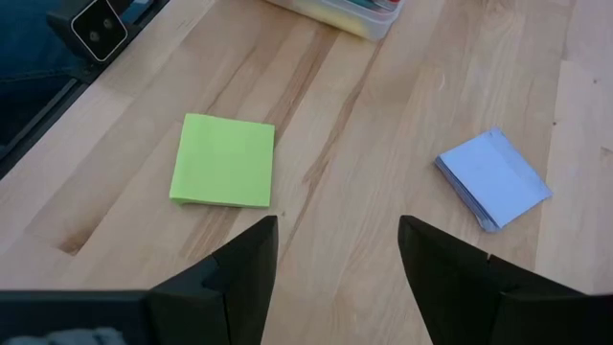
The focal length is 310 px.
**Straight-line distance, the surface at 58,19 to the surface at 155,183? No need to be exact.**
roughly 15 centimetres

**Judging from the image, how far is the surface at 575,137 from the surface at 257,218? No need to be exact.**
roughly 31 centimetres

**Distance of the surface at 58,19 from the lens? No need to be exact.**
roughly 25 centimetres

**Does the surface at 575,137 or the surface at 106,259 sit farther from the camera?**
the surface at 575,137

**The surface at 257,218 and the surface at 301,41: which one is nearer to the camera?**
the surface at 257,218

**Along the viewing direction, how far away is the surface at 516,153? No need to be exact.**
roughly 28 centimetres

**In the actual world, the surface at 516,153 is how far from the surface at 106,259? No need to be exact.**
roughly 36 centimetres

**The surface at 155,183 is less than 10 centimetres from camera, true?**
no

